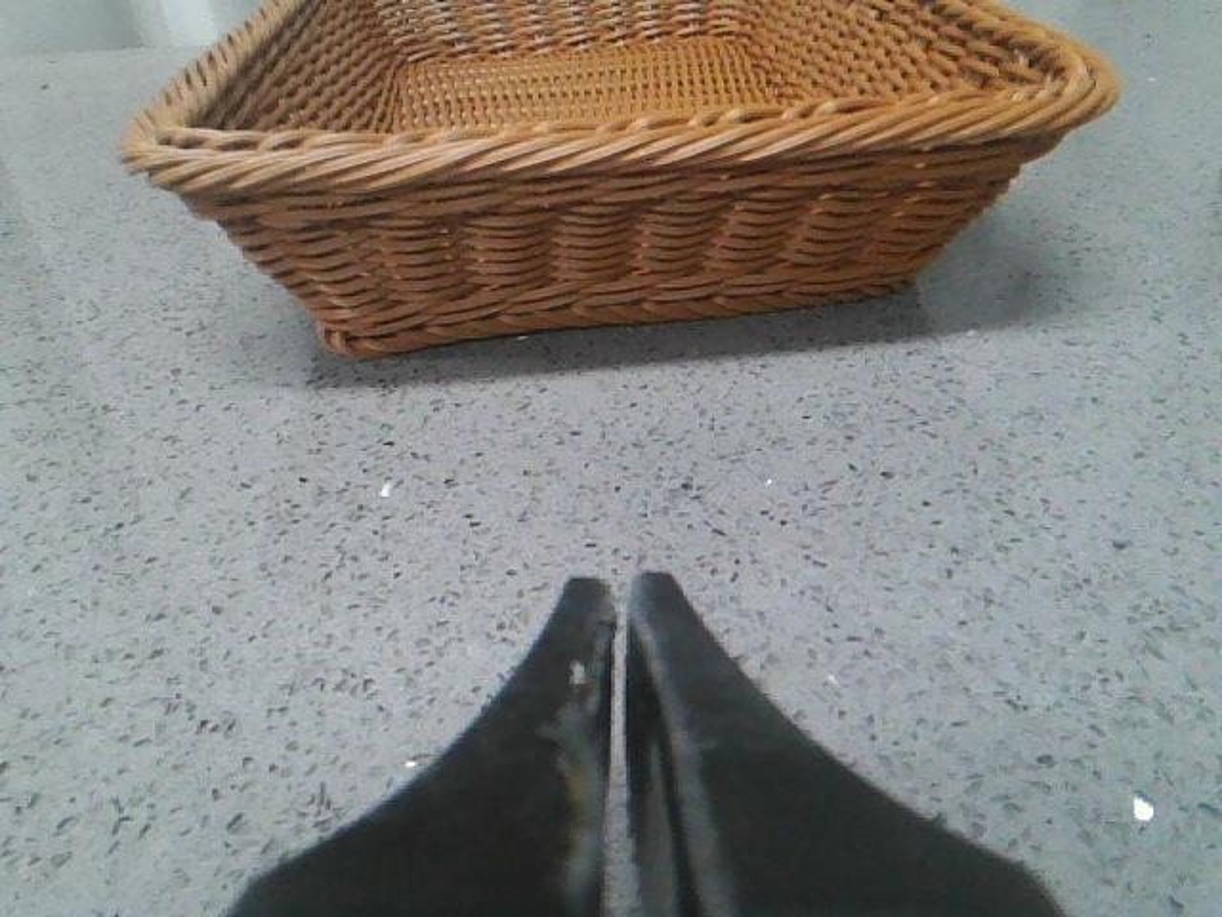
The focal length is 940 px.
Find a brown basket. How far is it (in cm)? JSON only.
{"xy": [447, 170], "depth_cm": 20.4}
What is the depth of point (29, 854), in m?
0.147
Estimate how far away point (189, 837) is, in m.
0.148
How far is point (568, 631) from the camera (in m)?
0.094
